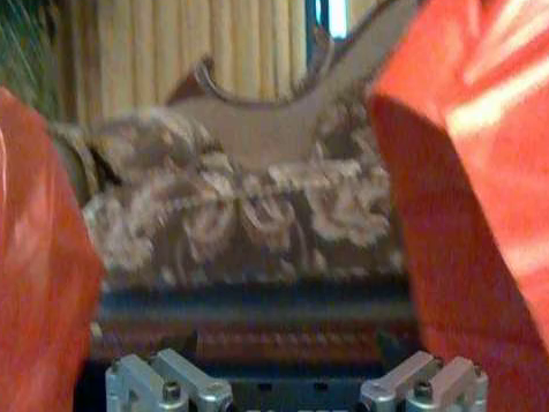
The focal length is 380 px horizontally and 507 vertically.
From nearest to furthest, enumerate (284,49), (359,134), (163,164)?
1. (163,164)
2. (359,134)
3. (284,49)

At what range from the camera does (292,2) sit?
7.869 feet

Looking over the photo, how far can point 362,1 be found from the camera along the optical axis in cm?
239.3

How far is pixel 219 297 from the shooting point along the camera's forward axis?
1055 mm

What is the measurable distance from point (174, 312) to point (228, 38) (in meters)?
1.755

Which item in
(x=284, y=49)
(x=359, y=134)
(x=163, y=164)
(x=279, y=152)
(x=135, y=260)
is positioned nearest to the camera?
(x=135, y=260)

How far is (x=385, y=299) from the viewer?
3.290 feet

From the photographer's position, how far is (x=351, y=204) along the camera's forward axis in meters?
0.925

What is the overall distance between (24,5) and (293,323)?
189.1 cm

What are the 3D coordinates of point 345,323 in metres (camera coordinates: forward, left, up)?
(1.023, -0.194, -0.242)

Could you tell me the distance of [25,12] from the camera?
1895mm

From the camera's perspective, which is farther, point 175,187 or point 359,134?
point 359,134

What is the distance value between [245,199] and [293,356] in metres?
0.347

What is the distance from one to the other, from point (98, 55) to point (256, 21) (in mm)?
1127

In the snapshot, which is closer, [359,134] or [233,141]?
[359,134]

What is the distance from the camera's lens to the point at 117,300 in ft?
3.556

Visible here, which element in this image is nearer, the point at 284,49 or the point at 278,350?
the point at 278,350

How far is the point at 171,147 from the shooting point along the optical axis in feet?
3.887

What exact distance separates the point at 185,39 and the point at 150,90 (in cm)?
37.0

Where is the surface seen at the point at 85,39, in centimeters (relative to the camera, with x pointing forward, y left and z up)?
(256.6, 130.9, 86.3)

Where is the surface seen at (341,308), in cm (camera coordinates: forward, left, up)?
(102.1, -18.3, -21.1)

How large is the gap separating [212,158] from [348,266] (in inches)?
34.91

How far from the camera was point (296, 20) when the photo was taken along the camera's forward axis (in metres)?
2.409
